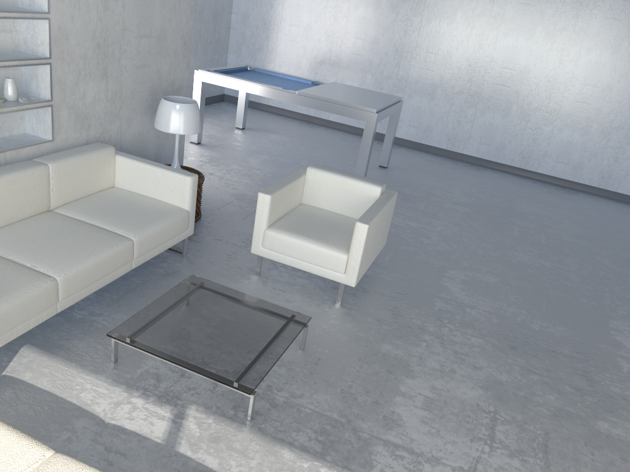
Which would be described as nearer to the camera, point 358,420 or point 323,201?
point 358,420

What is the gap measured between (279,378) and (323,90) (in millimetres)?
3864

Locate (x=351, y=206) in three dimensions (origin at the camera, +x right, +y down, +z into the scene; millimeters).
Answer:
(263, -210, 3922)

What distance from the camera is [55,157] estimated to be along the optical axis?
129 inches

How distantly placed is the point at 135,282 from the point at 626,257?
4500mm

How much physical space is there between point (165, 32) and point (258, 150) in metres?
2.37

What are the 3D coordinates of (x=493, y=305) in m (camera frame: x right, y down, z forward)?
(1.27, 0.49, 3.89)

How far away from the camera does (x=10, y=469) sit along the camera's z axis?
5.36 feet

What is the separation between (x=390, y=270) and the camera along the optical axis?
4128 mm

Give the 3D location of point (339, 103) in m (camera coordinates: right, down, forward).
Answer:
(0.25, -1.33, 5.48)

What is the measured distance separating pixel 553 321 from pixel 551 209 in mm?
2784

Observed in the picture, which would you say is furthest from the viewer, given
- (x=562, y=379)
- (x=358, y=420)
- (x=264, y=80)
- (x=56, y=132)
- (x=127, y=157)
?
(x=264, y=80)

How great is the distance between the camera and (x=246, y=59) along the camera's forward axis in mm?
8243

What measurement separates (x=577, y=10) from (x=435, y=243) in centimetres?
388

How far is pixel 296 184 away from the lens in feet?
12.7

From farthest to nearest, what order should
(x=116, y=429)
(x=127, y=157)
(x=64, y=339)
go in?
1. (x=127, y=157)
2. (x=64, y=339)
3. (x=116, y=429)

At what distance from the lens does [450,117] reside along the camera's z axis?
24.4ft

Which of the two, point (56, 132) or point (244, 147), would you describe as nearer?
point (56, 132)

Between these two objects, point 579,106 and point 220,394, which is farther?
point 579,106

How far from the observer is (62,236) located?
2977 millimetres

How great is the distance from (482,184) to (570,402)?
4.09m

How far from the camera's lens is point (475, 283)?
13.7ft

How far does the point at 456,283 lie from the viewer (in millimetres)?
4121
